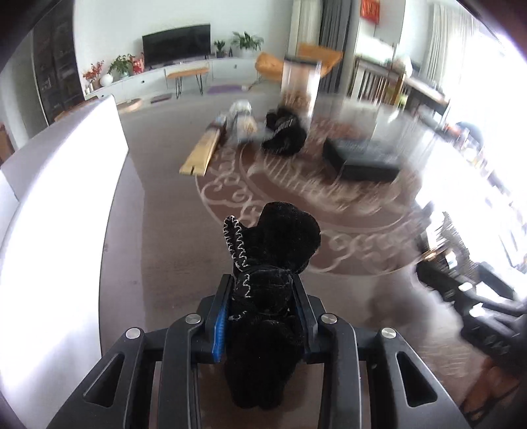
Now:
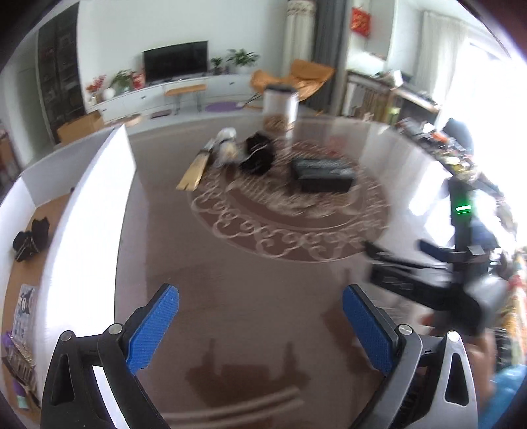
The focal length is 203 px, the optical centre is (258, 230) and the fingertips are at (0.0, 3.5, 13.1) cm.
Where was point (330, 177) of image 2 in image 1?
[377, 166]
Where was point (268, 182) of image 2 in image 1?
[299, 167]
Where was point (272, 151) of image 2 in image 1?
[300, 128]
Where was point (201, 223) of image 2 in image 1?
[216, 220]
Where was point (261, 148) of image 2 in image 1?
[287, 123]
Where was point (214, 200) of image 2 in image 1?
[232, 188]
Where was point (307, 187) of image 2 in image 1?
[348, 175]
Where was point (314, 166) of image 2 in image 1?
[356, 151]
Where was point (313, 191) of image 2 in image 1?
[354, 180]
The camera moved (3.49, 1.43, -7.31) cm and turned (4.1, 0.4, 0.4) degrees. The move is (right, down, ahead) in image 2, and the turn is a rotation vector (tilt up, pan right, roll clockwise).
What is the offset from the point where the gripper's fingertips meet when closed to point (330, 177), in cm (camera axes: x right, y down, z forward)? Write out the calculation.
In image 1: (377, 166)
Lens distortion: too large to triangulate
Depth ≈ 29.4 cm
Right of the camera ≈ 11.1 cm
Down from the camera ≈ -8.1 cm
From the fingertips = (right, down, depth) - fingertips = (11.1, -8.1, 29.4) - (0.0, 3.5, 13.1) = (11.1, -11.6, 16.3) cm
Between the fingers? no
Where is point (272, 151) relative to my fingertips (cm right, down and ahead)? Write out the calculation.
In image 1: (300, 128)
Lens distortion: too large to triangulate
Depth ≈ 32.5 cm
Right of the camera ≈ 2.3 cm
Down from the camera ≈ -13.3 cm
From the fingertips = (right, down, depth) - fingertips = (2.3, -13.3, 32.5) - (0.0, 3.5, 13.1) = (2.3, -16.8, 19.4) cm
Between the fingers? no
